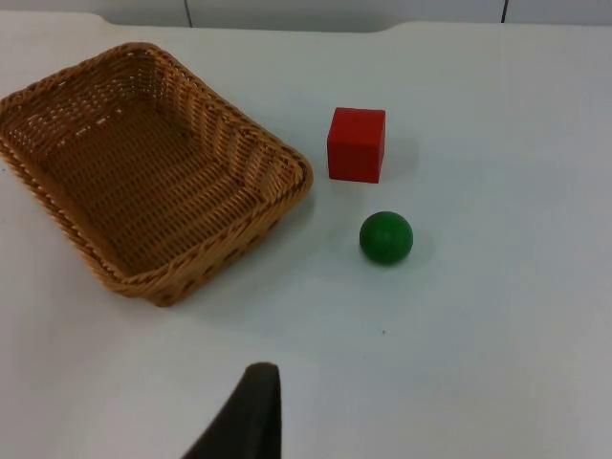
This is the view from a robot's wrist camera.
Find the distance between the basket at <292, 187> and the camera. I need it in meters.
about 0.462 meters
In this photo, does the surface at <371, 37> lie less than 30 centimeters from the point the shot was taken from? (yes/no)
no
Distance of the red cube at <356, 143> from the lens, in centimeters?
about 50.7 centimeters
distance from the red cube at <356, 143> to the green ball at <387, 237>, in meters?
about 0.100 meters
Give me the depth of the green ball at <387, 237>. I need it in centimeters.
about 45.5 centimeters
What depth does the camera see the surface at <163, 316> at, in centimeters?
about 46.2 centimeters
